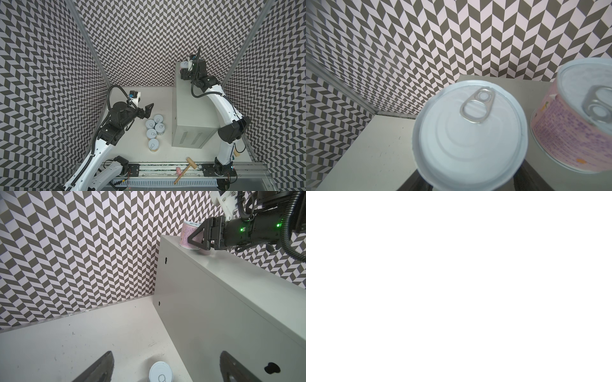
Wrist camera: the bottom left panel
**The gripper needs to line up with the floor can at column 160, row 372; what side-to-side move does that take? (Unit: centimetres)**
Left 1.0 centimetres.

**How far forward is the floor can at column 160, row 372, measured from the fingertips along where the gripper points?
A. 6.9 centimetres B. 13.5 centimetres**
B.

